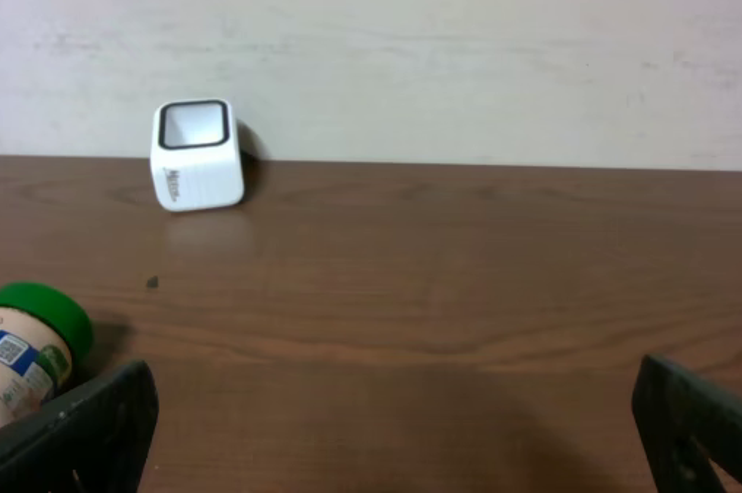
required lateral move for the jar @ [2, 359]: left
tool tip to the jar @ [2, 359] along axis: 4.6in
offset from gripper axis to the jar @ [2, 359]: left: 7.8in, down: 3.5in
